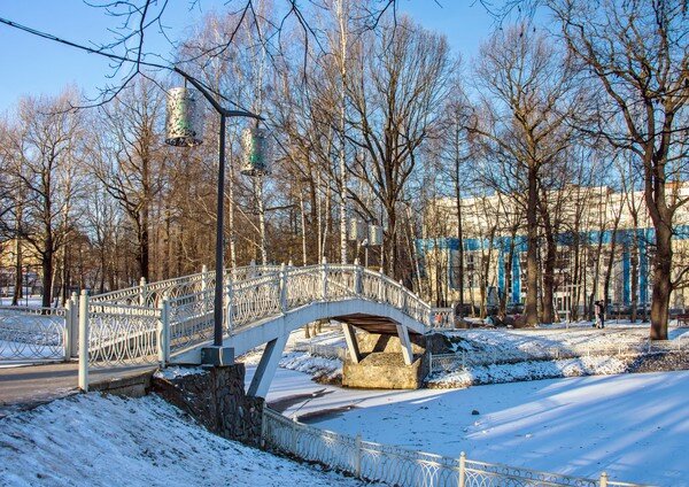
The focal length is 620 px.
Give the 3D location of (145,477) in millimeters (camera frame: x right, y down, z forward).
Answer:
(-1889, 2216, 5879)

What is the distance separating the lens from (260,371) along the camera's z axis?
12688mm

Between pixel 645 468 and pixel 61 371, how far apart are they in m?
9.62

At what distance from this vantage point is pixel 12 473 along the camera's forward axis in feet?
15.1

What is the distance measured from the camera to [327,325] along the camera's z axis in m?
39.0

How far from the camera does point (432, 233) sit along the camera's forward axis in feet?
146

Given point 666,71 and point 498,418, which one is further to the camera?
point 498,418

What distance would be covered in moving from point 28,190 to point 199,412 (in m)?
25.9

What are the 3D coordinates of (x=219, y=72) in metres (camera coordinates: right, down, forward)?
(-4.80, -6.57, 23.88)

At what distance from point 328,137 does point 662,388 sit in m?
16.1

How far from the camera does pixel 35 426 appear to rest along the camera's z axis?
231 inches

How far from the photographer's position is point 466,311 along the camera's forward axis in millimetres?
55156

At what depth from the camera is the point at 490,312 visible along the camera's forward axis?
5012 cm

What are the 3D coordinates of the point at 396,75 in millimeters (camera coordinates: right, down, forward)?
(2327, -7493, 27609)

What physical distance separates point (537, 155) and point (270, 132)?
23673mm

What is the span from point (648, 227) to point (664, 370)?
77.7ft

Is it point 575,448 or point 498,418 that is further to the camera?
point 498,418

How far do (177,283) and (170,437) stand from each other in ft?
28.2

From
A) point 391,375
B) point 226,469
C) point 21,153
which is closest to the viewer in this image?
point 226,469

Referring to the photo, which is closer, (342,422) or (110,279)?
(342,422)

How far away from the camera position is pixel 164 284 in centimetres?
1524

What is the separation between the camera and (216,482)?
21.6 ft

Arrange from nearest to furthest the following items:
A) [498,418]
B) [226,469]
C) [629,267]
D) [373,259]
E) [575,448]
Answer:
[226,469], [575,448], [498,418], [373,259], [629,267]
